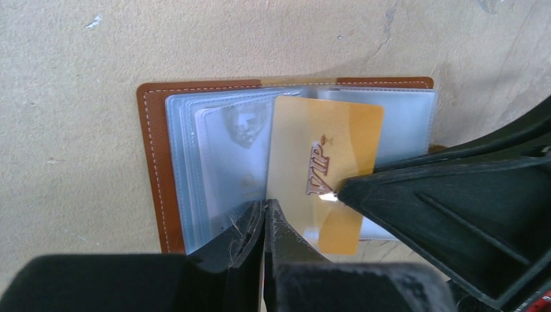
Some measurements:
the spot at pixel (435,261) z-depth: 13cm
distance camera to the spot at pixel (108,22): 11cm
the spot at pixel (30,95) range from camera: 11cm
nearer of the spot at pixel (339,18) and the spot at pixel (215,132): the spot at pixel (215,132)
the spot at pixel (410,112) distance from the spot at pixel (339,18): 6cm
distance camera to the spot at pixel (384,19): 16cm
